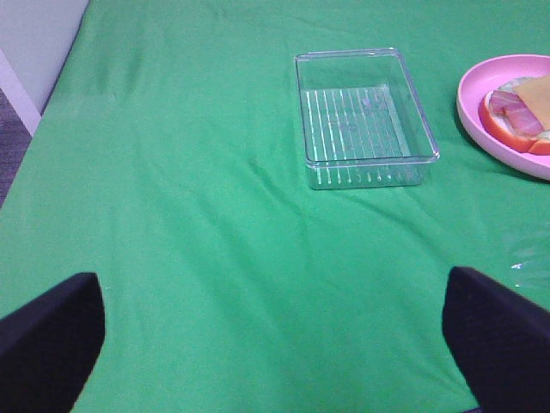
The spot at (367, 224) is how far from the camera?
43 centimetres.

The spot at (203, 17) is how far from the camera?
69 centimetres.

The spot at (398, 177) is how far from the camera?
45 centimetres.

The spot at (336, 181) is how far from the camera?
45 centimetres.

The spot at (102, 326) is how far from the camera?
12 centimetres.

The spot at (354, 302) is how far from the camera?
37 centimetres.

